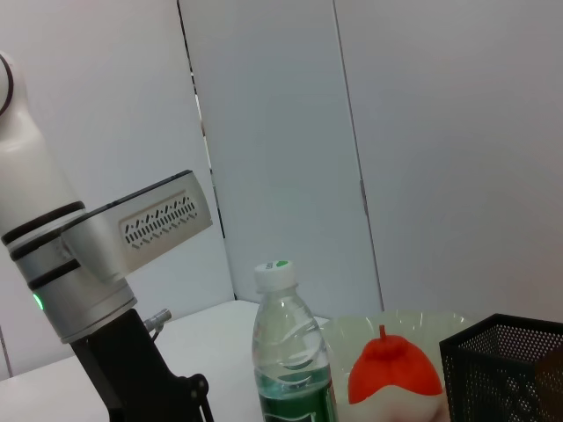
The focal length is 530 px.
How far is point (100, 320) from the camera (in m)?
0.375
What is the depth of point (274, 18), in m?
0.771
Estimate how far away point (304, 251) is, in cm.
83.6
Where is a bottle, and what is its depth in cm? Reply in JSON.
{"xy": [292, 369], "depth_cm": 39.9}
